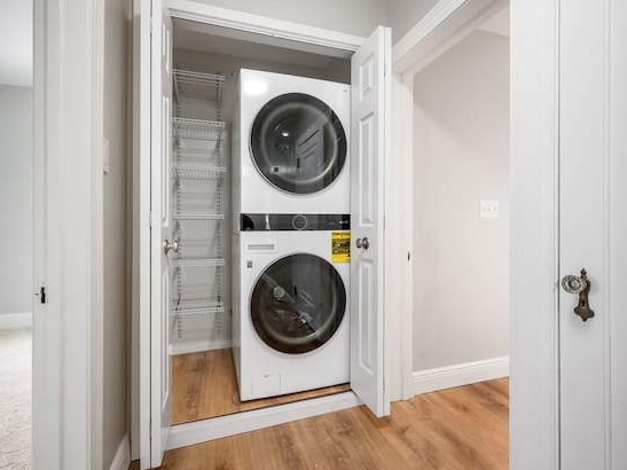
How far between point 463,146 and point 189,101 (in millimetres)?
2066

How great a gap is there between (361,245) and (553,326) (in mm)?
965

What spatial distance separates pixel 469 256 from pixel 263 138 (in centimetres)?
153

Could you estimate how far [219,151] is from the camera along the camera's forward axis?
2.56 metres

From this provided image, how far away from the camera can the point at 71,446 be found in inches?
36.4

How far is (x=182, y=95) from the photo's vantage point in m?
2.50

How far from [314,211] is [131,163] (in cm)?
95

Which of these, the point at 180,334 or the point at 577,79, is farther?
the point at 180,334

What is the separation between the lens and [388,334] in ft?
5.28

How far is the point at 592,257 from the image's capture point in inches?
32.1

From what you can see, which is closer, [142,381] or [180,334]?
[142,381]

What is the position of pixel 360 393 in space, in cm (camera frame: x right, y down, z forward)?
(25, 87, 177)

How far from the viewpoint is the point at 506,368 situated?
7.35ft

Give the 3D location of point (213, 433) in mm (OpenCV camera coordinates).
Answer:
(-483, 959, 1546)

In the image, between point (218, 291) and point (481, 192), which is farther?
point (218, 291)

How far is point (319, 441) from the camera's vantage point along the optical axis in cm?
153

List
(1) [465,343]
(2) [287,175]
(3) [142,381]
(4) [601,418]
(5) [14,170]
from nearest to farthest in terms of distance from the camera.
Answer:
(4) [601,418]
(3) [142,381]
(2) [287,175]
(1) [465,343]
(5) [14,170]

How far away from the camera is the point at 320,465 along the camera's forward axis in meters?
1.37

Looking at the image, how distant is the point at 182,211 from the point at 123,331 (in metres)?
1.31

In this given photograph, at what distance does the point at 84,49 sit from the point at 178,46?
1.83 meters

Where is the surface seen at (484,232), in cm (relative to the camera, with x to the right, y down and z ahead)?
(115, -2, 221)

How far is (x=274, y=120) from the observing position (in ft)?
5.83

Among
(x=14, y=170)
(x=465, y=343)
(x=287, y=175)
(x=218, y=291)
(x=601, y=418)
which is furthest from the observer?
(x=14, y=170)
